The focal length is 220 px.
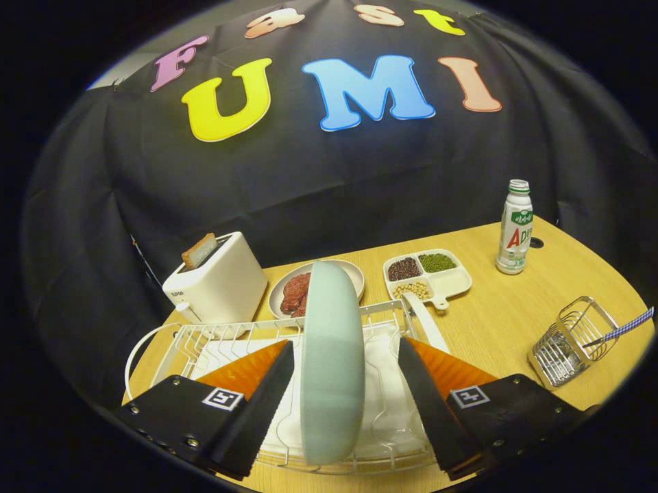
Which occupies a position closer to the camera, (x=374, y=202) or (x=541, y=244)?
(x=541, y=244)

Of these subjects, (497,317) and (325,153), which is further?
(325,153)

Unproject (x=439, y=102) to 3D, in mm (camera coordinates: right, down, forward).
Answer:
(332, -540, 507)

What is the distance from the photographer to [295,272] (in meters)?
0.530

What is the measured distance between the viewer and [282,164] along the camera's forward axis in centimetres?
60.3

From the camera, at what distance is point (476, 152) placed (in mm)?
571

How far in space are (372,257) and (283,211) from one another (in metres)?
0.311

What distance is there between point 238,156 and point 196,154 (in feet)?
0.515

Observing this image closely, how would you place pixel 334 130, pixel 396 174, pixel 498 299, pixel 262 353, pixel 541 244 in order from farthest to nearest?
pixel 396 174, pixel 334 130, pixel 541 244, pixel 498 299, pixel 262 353

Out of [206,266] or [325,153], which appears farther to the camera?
[325,153]

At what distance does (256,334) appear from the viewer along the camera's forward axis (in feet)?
1.245

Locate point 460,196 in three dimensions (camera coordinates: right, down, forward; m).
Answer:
(0.439, -0.202, 0.646)

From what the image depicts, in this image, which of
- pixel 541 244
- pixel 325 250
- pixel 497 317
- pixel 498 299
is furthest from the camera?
pixel 325 250

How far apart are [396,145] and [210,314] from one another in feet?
2.218

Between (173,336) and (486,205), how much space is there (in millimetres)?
1080

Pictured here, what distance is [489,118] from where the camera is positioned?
0.498 meters

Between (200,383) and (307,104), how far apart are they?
70.8 centimetres

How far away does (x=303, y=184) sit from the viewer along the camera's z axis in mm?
632

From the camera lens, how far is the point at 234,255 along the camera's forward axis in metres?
0.429

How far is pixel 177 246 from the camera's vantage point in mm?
690

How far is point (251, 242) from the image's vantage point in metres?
0.701

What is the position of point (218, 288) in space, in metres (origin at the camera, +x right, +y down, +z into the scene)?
(-0.194, 0.081, 0.351)

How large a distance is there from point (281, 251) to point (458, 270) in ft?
1.731
